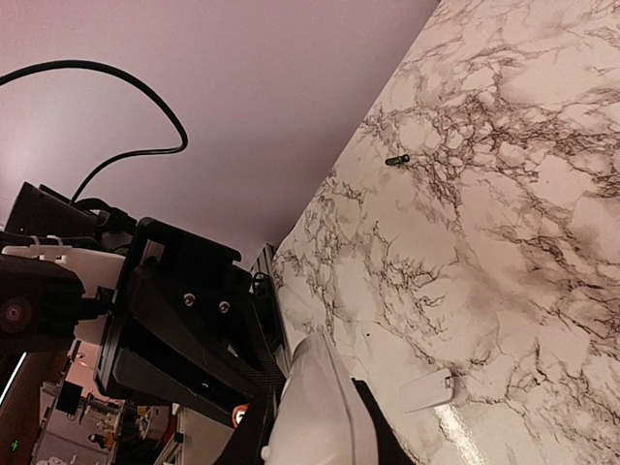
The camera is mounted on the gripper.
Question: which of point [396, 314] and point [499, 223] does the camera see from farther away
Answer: Measured from the camera, the farther of point [396, 314] and point [499, 223] is point [396, 314].

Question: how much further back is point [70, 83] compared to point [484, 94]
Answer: The extra depth of point [70, 83] over point [484, 94] is 198 mm.

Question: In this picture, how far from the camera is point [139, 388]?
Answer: Seen from the camera, point [139, 388] lies at a depth of 124 mm.

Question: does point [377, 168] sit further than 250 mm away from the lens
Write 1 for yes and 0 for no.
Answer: 1

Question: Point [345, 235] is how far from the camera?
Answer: The photo places point [345, 235] at a depth of 489 mm.

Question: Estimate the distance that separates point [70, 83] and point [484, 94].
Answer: A string stretched from point [70, 83] to point [484, 94] would measure 745 mm.

